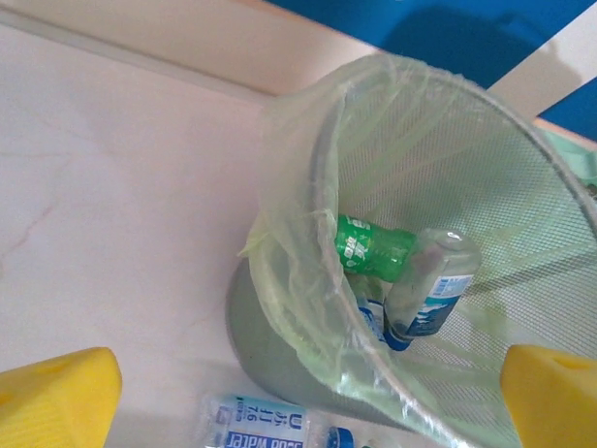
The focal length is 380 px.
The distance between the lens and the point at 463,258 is 0.34 metres.
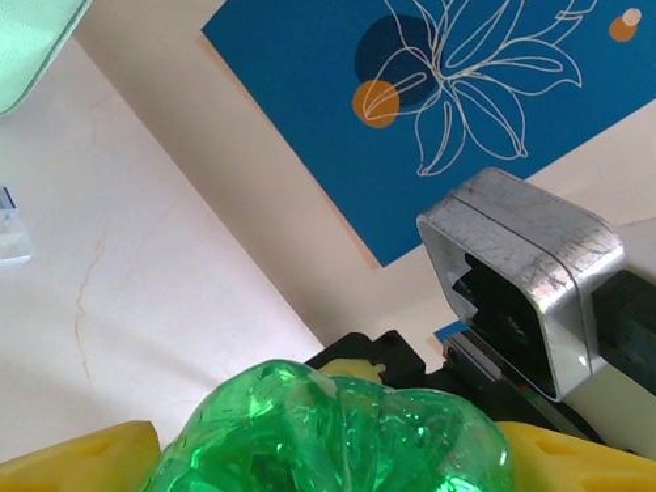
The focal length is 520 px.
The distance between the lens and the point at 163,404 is 0.50 metres.
